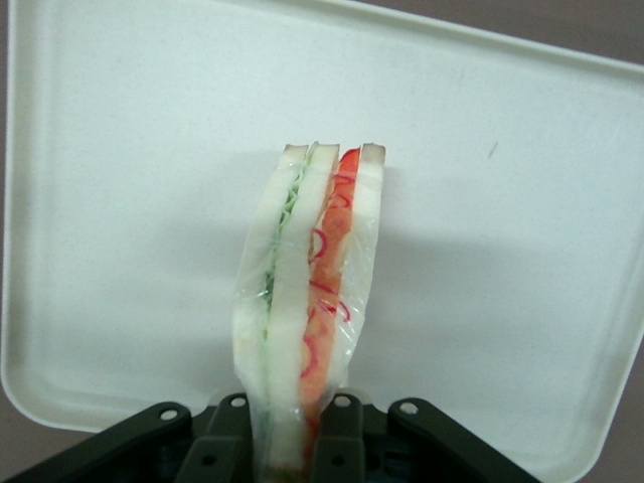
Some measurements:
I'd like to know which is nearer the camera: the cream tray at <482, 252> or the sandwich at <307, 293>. sandwich
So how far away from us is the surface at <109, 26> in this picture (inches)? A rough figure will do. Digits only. 8
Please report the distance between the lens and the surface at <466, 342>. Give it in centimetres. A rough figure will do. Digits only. 25
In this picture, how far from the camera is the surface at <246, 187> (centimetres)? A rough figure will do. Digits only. 22
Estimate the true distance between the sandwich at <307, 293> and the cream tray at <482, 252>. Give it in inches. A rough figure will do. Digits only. 6
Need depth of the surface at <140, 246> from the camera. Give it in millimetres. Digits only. 228
